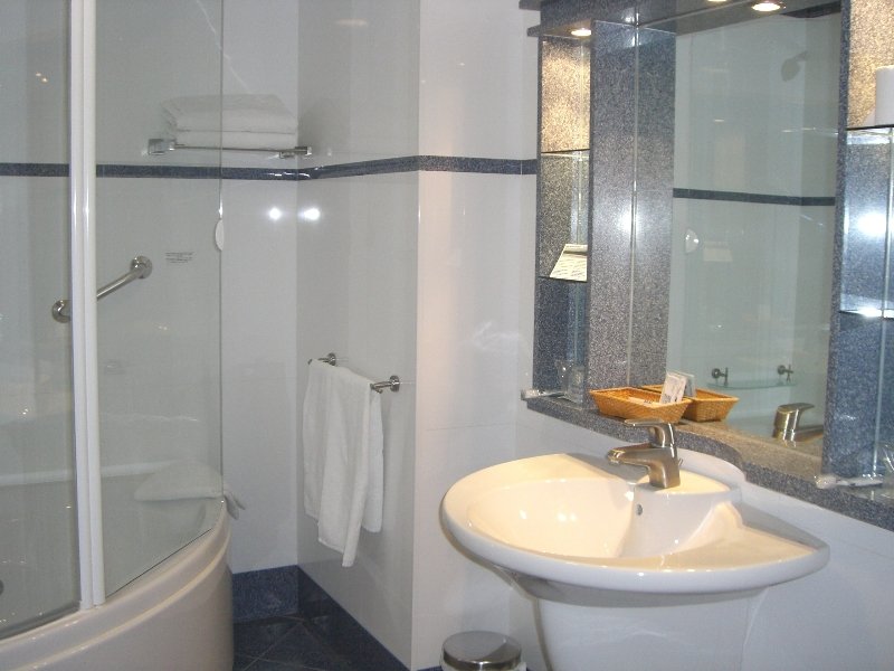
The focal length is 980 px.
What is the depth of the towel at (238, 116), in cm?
305.4
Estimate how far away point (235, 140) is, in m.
3.039
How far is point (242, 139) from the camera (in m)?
3.039
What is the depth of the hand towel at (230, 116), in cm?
305.4
